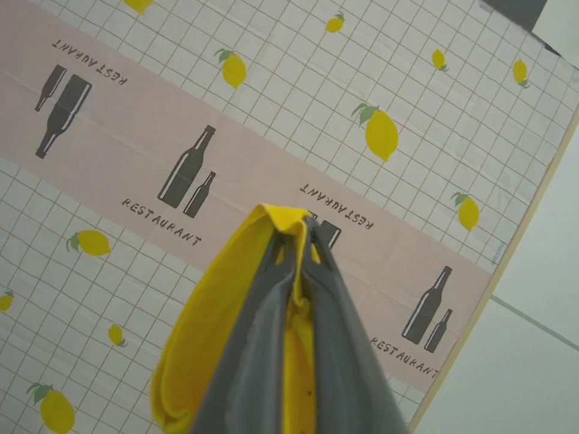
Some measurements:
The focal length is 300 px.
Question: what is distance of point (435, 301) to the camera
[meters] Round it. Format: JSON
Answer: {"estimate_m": 0.64}

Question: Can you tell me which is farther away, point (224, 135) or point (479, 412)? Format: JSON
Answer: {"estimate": "point (479, 412)"}

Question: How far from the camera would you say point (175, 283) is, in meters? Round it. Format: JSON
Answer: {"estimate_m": 0.59}

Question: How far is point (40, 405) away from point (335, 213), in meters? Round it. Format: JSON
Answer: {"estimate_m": 0.72}

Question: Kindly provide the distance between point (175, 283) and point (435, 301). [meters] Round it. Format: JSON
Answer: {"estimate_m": 0.55}

